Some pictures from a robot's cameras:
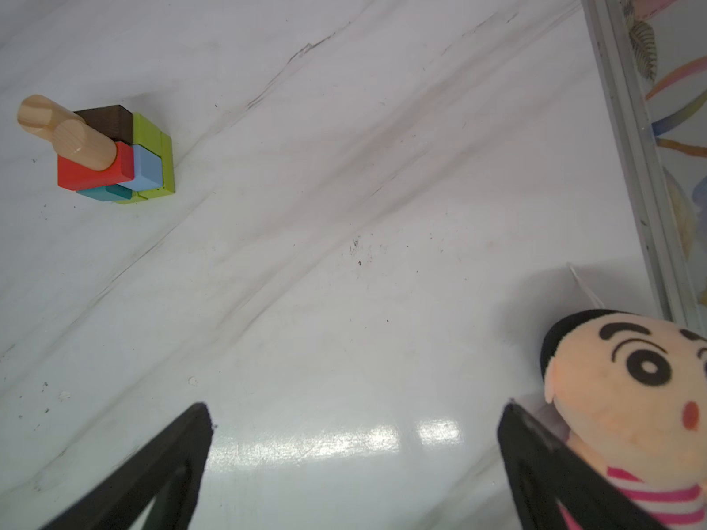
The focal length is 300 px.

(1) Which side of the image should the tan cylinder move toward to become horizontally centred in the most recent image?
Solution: right
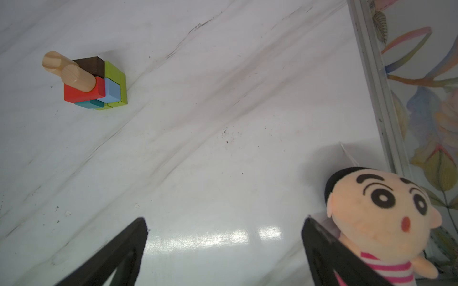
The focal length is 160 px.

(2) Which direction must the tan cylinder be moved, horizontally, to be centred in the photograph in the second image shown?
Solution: right
